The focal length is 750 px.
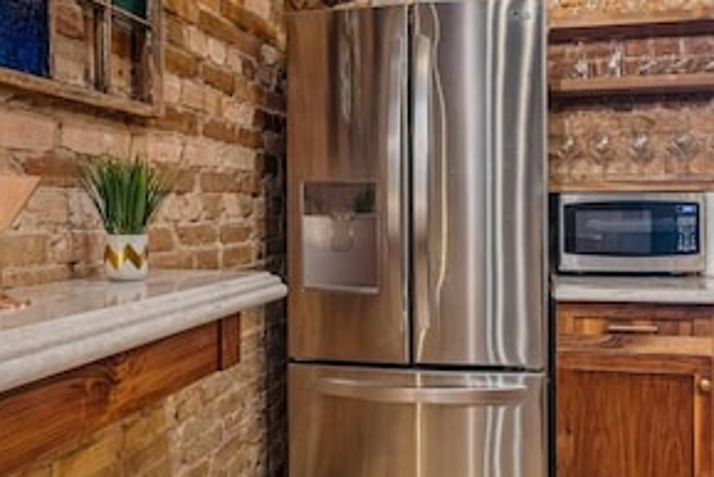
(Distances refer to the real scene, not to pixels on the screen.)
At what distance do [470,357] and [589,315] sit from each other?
48 cm

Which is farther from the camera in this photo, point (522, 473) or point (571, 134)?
point (571, 134)

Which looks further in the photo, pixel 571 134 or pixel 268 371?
pixel 571 134

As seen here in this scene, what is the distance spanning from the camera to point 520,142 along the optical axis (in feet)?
7.50

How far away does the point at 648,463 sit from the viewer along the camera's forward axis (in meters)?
2.45

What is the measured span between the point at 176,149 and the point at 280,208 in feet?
2.66

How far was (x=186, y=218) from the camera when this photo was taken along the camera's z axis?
1970 millimetres

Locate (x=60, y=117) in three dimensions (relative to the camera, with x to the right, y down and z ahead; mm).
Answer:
(-560, -231, 1462)

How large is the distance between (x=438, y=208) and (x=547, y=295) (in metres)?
0.46

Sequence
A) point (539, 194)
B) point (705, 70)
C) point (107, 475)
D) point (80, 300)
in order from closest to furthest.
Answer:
point (80, 300), point (107, 475), point (539, 194), point (705, 70)

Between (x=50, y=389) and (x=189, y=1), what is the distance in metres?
1.26

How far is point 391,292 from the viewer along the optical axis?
236 cm

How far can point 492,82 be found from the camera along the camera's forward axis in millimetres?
2291

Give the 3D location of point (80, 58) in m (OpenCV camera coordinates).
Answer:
(-0.54, -0.35, 1.50)

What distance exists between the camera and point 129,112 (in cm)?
164

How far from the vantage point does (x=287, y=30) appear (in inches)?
95.9

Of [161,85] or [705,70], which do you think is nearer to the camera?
[161,85]

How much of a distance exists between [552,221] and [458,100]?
0.93 m

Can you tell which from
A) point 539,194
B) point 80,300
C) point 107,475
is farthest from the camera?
point 539,194

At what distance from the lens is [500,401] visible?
2.30 m

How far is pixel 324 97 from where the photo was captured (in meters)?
2.42

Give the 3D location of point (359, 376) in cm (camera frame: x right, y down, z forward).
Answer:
(1, 44, 241)

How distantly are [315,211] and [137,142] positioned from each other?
820 millimetres
